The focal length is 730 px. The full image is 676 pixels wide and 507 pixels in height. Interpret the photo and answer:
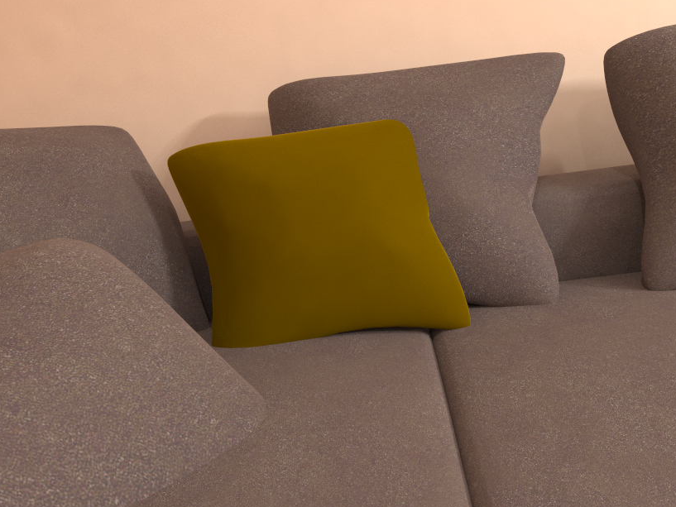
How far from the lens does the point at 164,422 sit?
105 cm

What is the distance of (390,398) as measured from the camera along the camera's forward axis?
1239 mm

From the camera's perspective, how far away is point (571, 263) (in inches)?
70.7

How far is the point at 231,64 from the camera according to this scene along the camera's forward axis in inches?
84.9

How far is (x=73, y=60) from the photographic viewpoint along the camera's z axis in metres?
2.17

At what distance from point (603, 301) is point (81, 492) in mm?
1106

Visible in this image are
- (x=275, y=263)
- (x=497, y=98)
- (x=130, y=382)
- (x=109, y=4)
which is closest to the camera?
(x=130, y=382)

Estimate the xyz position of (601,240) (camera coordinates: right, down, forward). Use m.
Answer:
(0.64, -0.03, 1.78)

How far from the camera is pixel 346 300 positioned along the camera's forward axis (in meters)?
1.52

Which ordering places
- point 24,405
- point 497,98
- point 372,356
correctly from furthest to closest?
point 497,98 > point 372,356 > point 24,405

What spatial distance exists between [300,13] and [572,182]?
905 mm

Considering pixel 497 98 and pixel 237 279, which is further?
pixel 497 98

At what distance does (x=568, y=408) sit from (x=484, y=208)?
0.61m

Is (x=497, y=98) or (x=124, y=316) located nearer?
(x=124, y=316)

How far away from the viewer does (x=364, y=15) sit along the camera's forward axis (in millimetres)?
2108

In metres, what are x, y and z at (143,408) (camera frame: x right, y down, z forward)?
(-0.28, 0.22, 1.04)

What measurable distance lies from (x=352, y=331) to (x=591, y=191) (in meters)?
0.69

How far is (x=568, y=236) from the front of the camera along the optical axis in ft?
5.84

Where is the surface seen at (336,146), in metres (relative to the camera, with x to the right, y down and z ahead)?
(0.00, -0.24, 1.62)

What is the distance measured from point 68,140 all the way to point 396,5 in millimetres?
985

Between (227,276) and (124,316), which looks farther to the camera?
(227,276)

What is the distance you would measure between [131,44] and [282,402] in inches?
53.3

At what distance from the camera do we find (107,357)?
106cm
